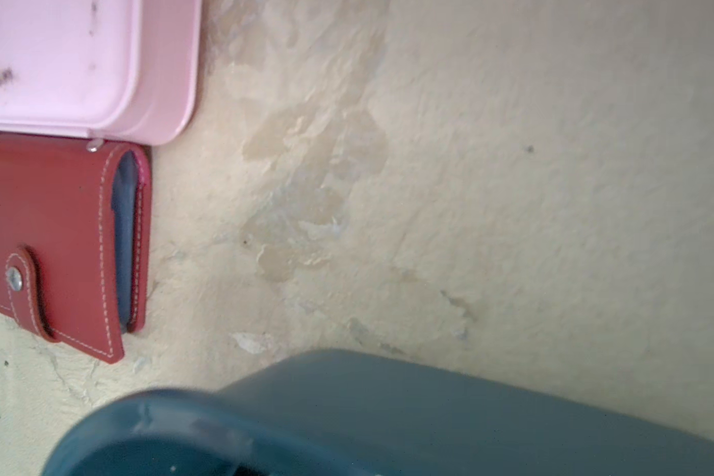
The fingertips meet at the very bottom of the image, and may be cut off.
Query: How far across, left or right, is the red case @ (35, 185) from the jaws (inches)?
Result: 4.6 inches to the left
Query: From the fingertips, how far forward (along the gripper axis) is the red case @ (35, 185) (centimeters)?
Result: about 7.7 centimeters
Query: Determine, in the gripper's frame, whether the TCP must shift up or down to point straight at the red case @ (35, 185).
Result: up
